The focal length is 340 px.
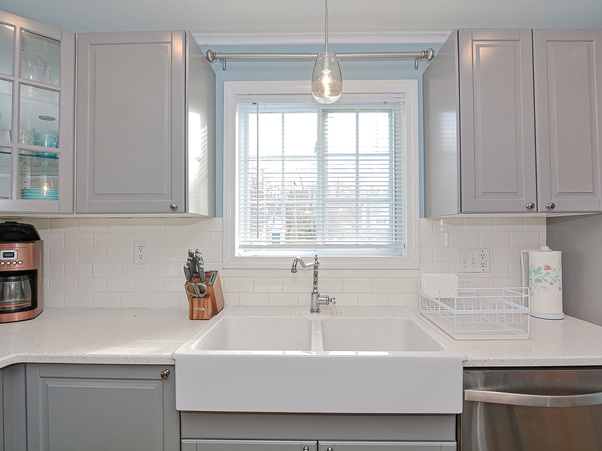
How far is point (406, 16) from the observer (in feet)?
5.49

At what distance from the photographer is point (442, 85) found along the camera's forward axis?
158cm

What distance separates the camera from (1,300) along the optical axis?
154cm

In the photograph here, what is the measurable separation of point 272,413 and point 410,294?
99 centimetres

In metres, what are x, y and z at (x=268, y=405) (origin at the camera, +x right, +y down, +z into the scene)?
(-0.11, 0.59, 1.12)

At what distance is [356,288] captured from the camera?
1.83 metres

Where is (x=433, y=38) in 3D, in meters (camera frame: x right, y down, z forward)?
(0.71, -1.00, 1.81)

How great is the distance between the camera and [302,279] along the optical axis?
183cm

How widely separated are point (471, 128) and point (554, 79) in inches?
16.4

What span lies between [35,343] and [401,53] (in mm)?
2039

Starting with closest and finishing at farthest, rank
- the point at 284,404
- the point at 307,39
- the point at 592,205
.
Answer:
the point at 284,404, the point at 592,205, the point at 307,39

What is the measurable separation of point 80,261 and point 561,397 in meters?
2.21

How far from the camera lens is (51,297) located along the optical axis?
6.09 feet

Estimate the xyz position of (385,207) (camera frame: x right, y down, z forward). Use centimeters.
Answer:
(47, -10, 191)

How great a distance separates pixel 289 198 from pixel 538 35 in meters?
1.35

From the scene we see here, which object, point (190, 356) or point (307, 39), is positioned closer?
point (190, 356)

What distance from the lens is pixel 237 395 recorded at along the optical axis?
44.0 inches

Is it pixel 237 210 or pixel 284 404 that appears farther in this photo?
pixel 237 210

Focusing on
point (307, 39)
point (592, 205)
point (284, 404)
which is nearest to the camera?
point (284, 404)

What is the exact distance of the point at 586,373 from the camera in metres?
1.14

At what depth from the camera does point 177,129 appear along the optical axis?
1512 millimetres

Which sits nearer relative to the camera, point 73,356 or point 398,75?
point 73,356

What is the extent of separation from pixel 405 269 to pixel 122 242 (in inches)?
60.1
